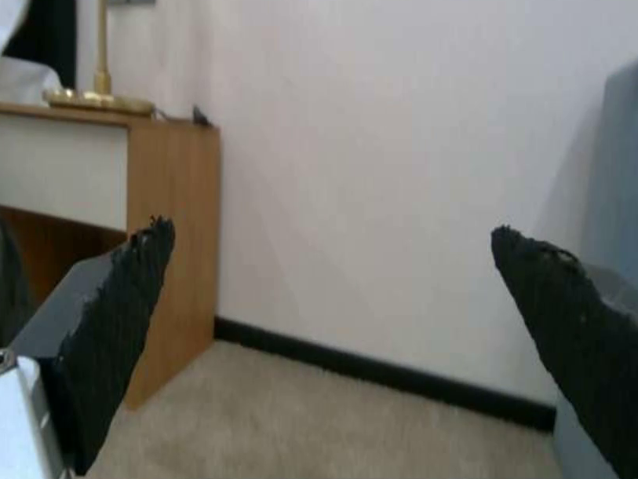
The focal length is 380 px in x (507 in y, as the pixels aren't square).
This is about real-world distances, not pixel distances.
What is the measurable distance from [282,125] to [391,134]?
26.8cm

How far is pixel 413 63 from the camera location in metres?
0.861

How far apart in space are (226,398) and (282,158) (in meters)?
0.451

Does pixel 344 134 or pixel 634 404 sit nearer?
pixel 634 404

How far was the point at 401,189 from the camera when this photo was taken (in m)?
0.894

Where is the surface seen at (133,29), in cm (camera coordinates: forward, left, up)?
(104.3, 52.6, 44.7)

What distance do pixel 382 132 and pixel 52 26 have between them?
955mm

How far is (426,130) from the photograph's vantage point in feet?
2.845

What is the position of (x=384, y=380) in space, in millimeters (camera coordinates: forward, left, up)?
(938, -158, -256)

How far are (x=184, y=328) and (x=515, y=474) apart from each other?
72.9cm

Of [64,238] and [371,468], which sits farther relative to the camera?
[64,238]

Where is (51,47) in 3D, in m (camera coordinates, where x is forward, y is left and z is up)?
(1.039, 0.766, 0.412)

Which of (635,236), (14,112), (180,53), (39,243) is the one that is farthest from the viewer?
(180,53)

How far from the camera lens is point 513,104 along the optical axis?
815mm

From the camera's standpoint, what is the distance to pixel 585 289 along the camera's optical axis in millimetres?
88

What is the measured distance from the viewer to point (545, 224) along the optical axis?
2.693 ft

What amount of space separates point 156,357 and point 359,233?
1.656ft

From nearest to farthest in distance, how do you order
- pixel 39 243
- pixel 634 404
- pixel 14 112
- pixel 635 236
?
pixel 634 404, pixel 635 236, pixel 14 112, pixel 39 243

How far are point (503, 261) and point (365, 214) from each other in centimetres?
80.8

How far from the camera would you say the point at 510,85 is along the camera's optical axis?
81.2cm

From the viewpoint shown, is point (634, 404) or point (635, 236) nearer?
point (634, 404)

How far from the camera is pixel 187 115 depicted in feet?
3.350

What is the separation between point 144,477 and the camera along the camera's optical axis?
2.023ft
